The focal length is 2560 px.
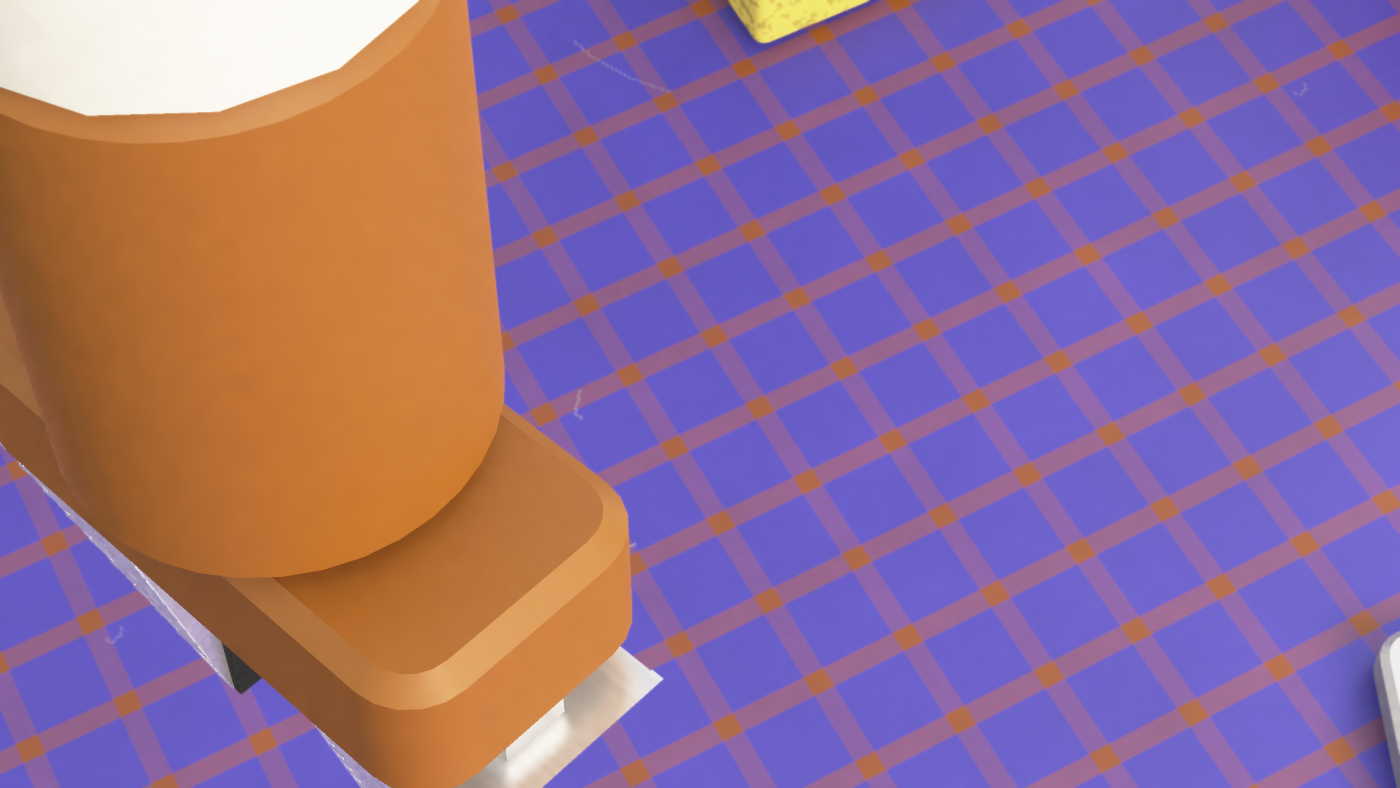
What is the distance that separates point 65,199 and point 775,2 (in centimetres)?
50.5

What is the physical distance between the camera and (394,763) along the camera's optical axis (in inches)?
12.18

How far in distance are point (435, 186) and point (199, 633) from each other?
124 mm

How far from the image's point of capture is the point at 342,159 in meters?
0.256

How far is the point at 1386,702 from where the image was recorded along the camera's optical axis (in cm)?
63.6

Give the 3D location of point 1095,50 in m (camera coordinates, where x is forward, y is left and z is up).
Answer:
(0.757, -0.117, 0.102)

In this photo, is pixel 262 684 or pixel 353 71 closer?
pixel 353 71

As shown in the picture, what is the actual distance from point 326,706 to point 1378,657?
396mm

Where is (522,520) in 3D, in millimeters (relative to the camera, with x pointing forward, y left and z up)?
(312, 22, -15)

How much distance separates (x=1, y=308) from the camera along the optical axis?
33.4 centimetres

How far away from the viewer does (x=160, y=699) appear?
65.1cm

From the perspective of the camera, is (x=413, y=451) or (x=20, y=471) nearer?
(x=413, y=451)

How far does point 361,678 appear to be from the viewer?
0.985ft

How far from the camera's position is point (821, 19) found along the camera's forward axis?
76.2 centimetres

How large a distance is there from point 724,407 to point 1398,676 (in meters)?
0.189

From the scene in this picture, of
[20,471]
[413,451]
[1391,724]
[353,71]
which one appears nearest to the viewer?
[353,71]

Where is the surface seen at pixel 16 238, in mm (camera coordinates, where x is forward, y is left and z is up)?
(266, 71, 16)

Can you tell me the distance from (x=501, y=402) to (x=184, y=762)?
0.352 m

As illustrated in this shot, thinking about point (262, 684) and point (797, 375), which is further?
point (797, 375)

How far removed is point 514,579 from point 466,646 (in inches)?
0.42

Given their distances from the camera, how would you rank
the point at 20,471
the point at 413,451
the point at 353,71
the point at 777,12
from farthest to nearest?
the point at 777,12 → the point at 20,471 → the point at 413,451 → the point at 353,71

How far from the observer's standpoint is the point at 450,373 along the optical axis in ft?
0.968

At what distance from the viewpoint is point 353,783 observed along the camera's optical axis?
63.8 cm
